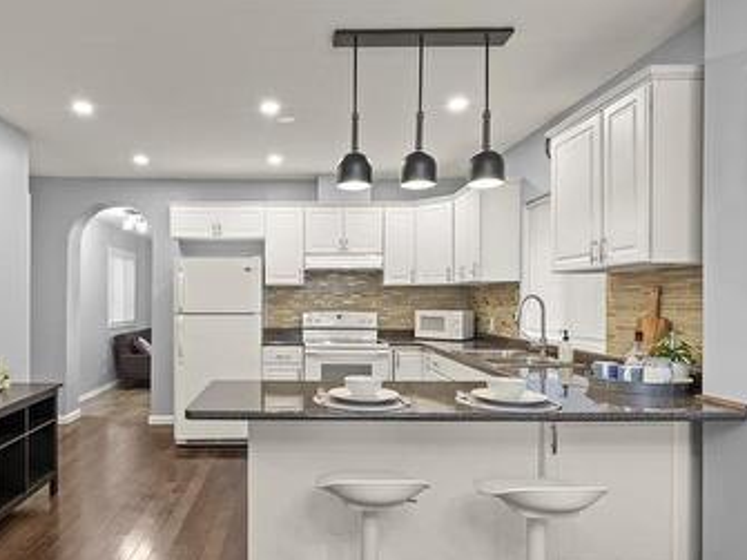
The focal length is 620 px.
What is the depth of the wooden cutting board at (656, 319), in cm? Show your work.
Edge pixels: (662, 287), (639, 346)
Physical span ≈ 33.1 cm
Span in the image = √((662 - 639)² + (346 - 287)²) = 63 px
Depth = focal length · physical span / span in the image = 620 · 33.1 / 63 = 325.7 cm
